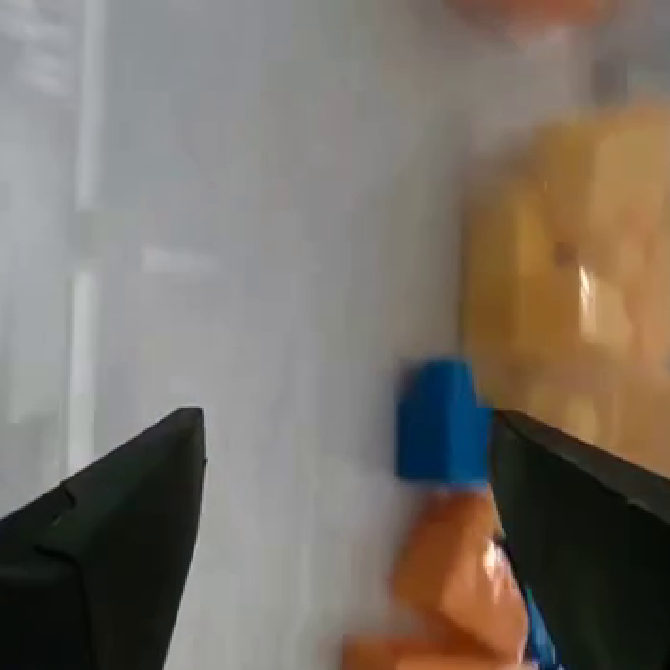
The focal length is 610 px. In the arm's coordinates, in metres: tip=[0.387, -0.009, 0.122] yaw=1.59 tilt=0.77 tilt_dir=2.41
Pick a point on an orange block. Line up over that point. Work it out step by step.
Orange block: at (452, 578)
Going straight down, the gripper lands at: (117, 447)
Error right in the picture ≈ 0.136 m
Error up in the picture ≈ -0.054 m
Picture right, in the arm's axes = (cos(yaw), sin(yaw)) = (cos(1.59), sin(1.59)) = (-0.019, 1.000)
Picture up, in the arm's axes = (-sin(yaw), cos(yaw)) = (-1.000, -0.019)
Move = error right * picture right + error up * picture up = 0.136 * (-0.019, 1.000) + (-0.054) * (-1.000, -0.019) = (0.051, 0.137) m
Goal = tip + move = (0.387, -0.009) + (0.051, 0.137) = (0.438, 0.128) m
Distance to move = sqrt(0.051^2 + 0.137^2) = 0.146 m
Already lined up (within 0.02 m)? 0.146 >= 0.02, so no
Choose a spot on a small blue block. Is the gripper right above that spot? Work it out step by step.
Small blue block: at (444, 423)
Going straight down, the gripper lands at: (117, 447)
Error right in the picture ≈ 0.133 m
Error up in the picture ≈ 0.010 m
Picture right, in the arm's axes = (cos(yaw), sin(yaw)) = (cos(1.59), sin(1.59)) = (-0.019, 1.000)
Picture up, in the arm's axes = (-sin(yaw), cos(yaw)) = (-1.000, -0.019)
Move = error right * picture right + error up * picture up = 0.133 * (-0.019, 1.000) + 0.010 * (-1.000, -0.019) = (-0.013, 0.133) m
Goal = tip + move = (0.387, -0.009) + (-0.013, 0.133) = (0.374, 0.124) m
Distance to move = sqrt((-0.013)^2 + 0.133^2) = 0.134 m
Lined up (within 0.02 m)? 0.134 >= 0.02, so no
